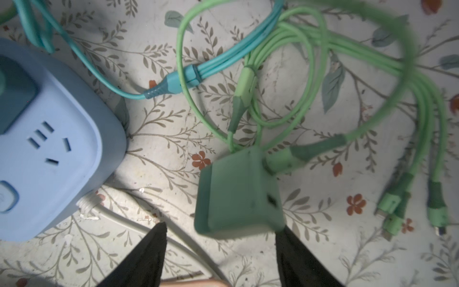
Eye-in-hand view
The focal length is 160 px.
Q1. Need to know how long the green plug @ (389,202) is before moving on. In centimetres, please.
A1. ~3.8 centimetres

Q2. Quick one: depth of the green plug @ (389,202) (centimetres)?
A2. ~12.3 centimetres

